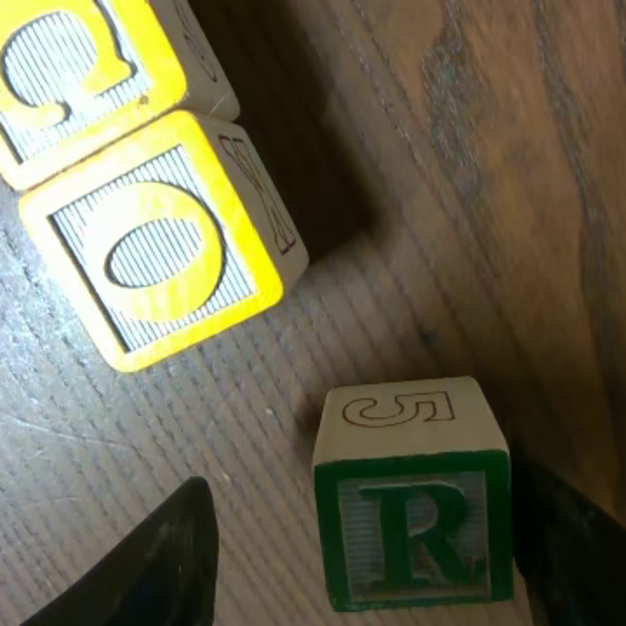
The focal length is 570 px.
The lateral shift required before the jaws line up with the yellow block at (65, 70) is 37 millimeters left.
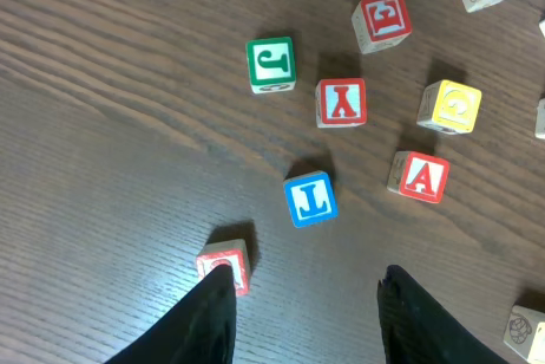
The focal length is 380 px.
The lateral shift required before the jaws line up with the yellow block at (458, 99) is 105 millimeters right.
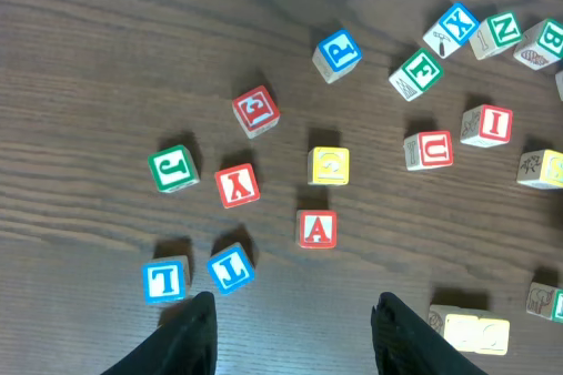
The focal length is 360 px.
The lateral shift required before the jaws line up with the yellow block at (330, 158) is 32 millimeters right.
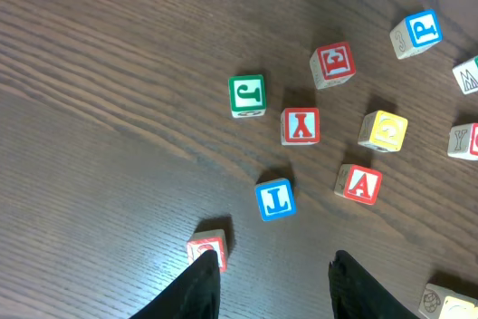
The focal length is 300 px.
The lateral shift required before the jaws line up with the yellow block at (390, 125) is 105 millimeters right.
